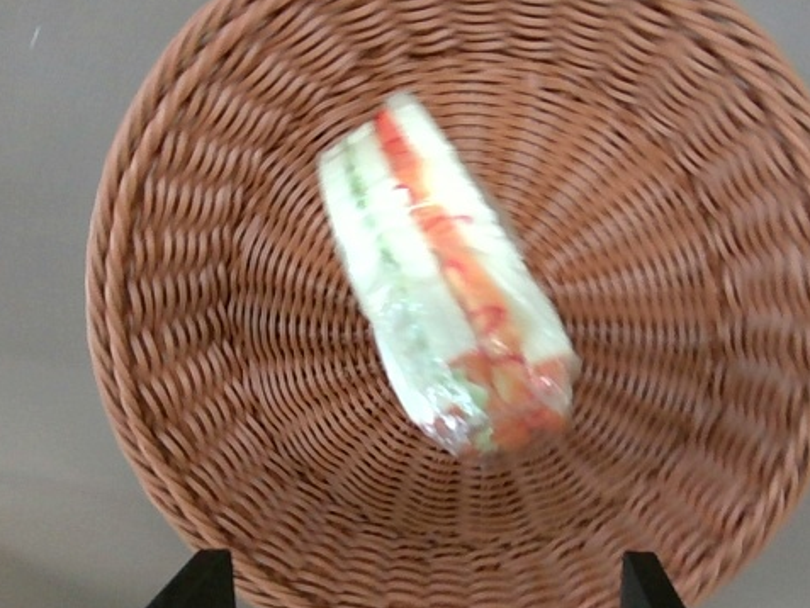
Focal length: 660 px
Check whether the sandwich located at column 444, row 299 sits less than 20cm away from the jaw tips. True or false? True.
